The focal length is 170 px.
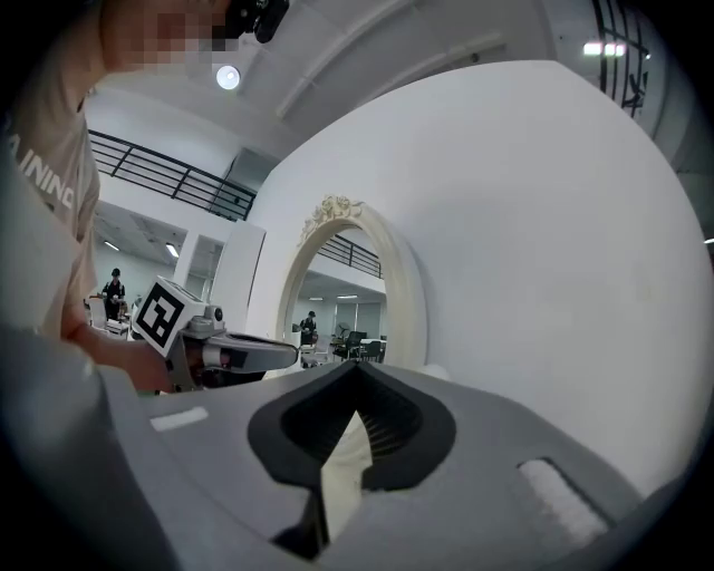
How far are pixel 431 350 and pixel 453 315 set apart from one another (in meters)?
0.06

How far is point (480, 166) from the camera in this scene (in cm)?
23.9

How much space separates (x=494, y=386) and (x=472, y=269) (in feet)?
0.56

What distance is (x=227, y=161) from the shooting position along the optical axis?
3.18 meters

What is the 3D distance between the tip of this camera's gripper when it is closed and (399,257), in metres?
0.20

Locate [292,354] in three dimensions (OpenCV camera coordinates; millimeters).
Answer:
(-73, 81, 176)

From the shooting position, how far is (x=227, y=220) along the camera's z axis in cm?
277.8

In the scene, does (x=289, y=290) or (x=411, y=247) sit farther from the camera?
(x=289, y=290)

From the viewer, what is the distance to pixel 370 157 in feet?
1.53

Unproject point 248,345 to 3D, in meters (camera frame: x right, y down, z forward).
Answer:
(-0.113, 0.065, 0.152)

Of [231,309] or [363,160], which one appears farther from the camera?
[231,309]

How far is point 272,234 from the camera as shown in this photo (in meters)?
1.03

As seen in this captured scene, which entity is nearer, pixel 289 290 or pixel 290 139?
pixel 289 290

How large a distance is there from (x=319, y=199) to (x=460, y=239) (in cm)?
57.9

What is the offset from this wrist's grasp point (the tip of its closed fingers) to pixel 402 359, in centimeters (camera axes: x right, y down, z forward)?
(7.1, 5.6, 11.6)

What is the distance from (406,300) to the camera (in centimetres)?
24.4

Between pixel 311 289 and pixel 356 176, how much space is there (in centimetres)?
40.2

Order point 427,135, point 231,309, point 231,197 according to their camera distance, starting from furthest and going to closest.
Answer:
1. point 231,197
2. point 231,309
3. point 427,135

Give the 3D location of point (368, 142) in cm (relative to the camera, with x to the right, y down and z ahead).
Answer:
(4.2, -50.8, 50.6)

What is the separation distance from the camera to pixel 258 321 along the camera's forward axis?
0.85m

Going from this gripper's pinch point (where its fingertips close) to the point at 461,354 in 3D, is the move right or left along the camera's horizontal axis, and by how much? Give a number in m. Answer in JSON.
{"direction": "right", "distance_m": 0.156}

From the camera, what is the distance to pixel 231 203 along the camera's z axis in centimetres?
306.3

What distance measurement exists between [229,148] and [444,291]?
5.49m

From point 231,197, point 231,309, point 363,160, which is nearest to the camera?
point 363,160

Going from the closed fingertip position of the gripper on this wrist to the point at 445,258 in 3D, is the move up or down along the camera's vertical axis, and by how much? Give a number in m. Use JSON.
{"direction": "up", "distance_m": 0.093}

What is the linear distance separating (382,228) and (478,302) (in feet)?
0.67

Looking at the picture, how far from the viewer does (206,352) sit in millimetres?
139
